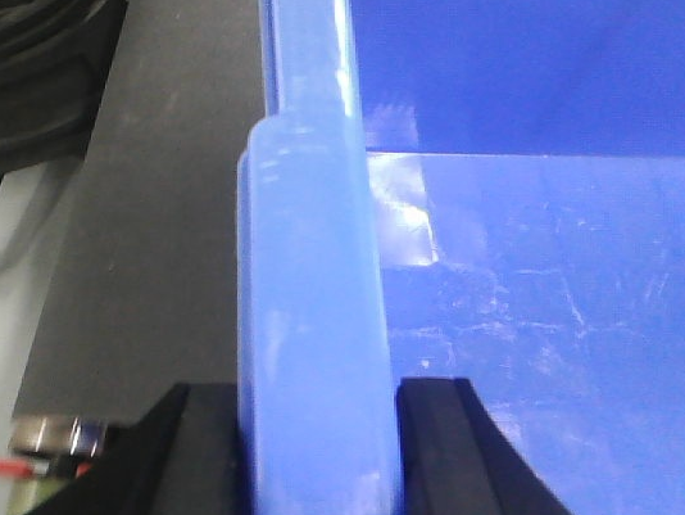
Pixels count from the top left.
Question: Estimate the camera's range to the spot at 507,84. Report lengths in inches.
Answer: About 10.8 in.

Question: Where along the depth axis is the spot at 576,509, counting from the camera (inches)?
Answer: About 10.6 in.

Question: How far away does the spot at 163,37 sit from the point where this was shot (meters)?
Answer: It's roughly 0.642 m from the lens.

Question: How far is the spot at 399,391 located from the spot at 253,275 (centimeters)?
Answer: ~2.8 cm

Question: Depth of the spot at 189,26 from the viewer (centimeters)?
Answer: Roughly 65.0 cm.

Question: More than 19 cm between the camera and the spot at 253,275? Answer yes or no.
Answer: No.

